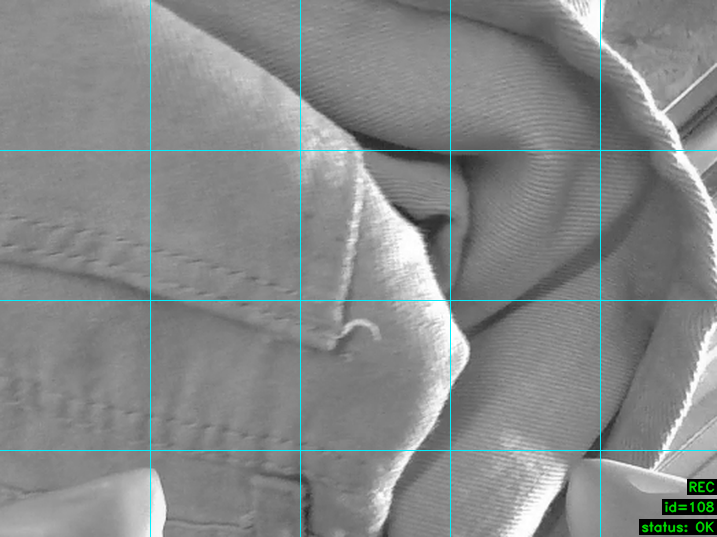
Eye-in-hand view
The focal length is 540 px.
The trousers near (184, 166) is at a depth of 4.2 inches.
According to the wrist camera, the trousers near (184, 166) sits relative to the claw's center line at 1.9 inches up.
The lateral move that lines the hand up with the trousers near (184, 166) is 1.4 inches left.
